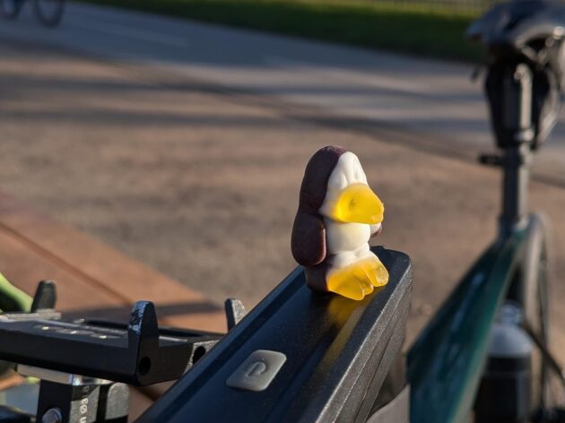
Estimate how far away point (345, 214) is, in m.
0.17
